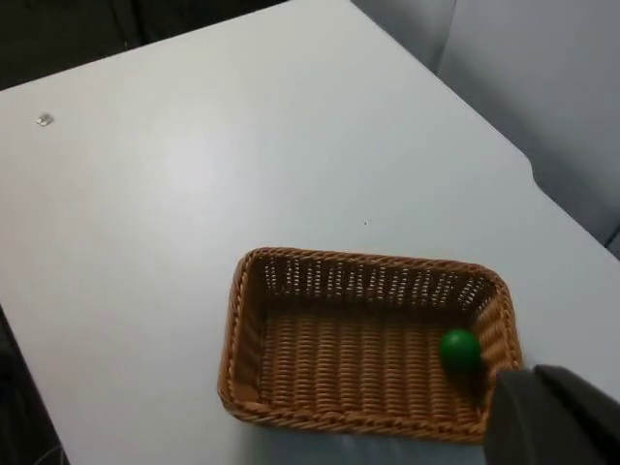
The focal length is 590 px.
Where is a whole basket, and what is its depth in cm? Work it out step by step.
Location: (339, 416)
Endpoints: (226, 332), (521, 357)
Span in pixels = √((521 - 226)² + (357 - 332)²) = 296 px
Actual span ≈ 29.1 cm
Depth = focal length × actual span / span in pixels = 590 × 29.1 / 296 = 58.0 cm
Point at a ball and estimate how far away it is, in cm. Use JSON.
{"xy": [460, 350], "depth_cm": 62.2}
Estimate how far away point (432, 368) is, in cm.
64.2
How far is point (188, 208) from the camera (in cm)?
75.0
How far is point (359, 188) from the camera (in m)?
0.789
